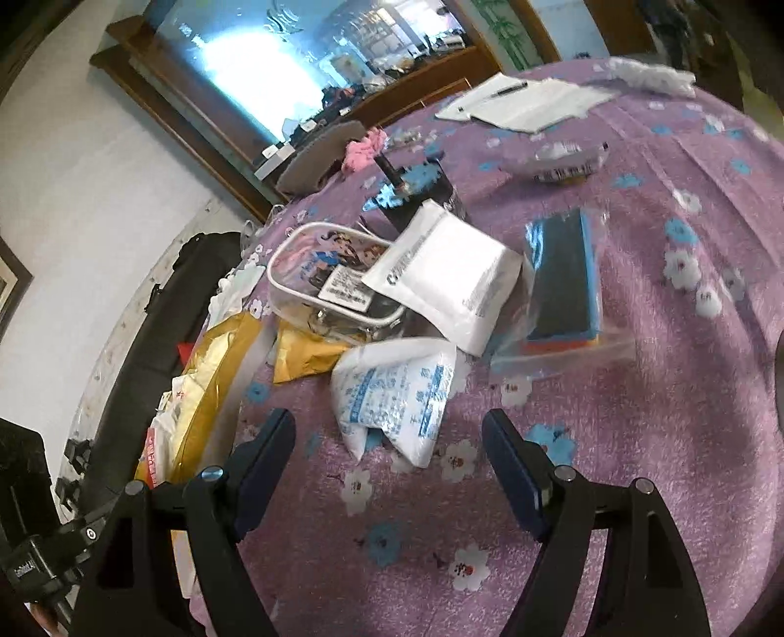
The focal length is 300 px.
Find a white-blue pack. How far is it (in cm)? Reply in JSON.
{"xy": [392, 392], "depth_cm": 13.4}
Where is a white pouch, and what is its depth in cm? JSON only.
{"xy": [446, 279], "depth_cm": 16.0}
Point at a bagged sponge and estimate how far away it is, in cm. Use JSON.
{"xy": [563, 284], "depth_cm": 11.2}
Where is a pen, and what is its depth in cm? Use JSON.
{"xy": [513, 89], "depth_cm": 35.5}
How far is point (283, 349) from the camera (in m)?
0.19
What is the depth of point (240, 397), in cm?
23.9
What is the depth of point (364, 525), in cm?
12.4
